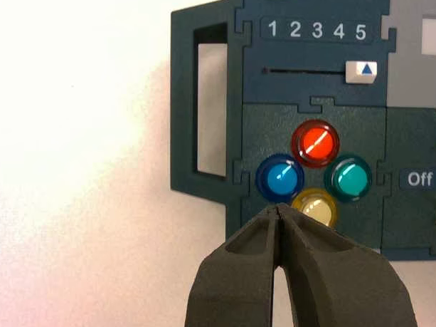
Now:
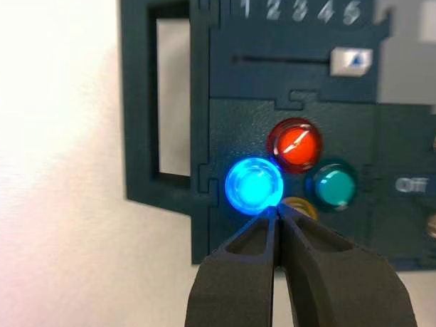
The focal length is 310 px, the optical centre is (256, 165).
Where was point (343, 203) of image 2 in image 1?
[359, 194]
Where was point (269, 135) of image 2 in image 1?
[293, 134]
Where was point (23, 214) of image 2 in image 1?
[72, 213]
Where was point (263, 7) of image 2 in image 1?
[287, 30]
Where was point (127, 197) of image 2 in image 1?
[172, 188]
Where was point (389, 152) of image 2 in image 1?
[399, 150]
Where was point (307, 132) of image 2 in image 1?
[326, 132]
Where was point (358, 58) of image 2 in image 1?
[368, 68]
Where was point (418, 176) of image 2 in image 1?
[427, 171]
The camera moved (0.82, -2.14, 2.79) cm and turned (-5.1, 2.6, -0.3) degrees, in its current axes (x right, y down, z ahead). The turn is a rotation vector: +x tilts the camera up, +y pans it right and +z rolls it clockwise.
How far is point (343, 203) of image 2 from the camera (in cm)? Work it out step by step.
In image 1: (359, 194)
Lens distortion: small
Corrected for the turn = (359, 194) rotated by (5.1, -2.6, 0.3) degrees = (343, 167)
Disparity in y = 167 - 203 = -36 px
Pixels from centre = 167 - 165 = 2 px
Depth = (focal length × move down - pixels from centre × move ahead) / disparity = (310 × (-2.14) - 2 × 2.79) / (-36) = (-663.4 - 5.58) / (-36) = -668.98 / (-36) = 18.6 cm
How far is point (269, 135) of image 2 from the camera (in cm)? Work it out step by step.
In image 1: (293, 134)
Lens distortion: small
Corrected for the turn = (293, 134) rotated by (5.1, -2.6, 0.3) degrees = (279, 106)
Disparity in y = 106 - 135 = -29 px
Pixels from centre = 106 - 165 = -59 px
Depth = (focal length × move down - pixels from centre × move ahead) / disparity = (310 × (-2.14) - (-59) × 2.79) / (-29) = (-663.4 - (-164.61)) / (-29) = -498.79 / (-29) = 17.2 cm
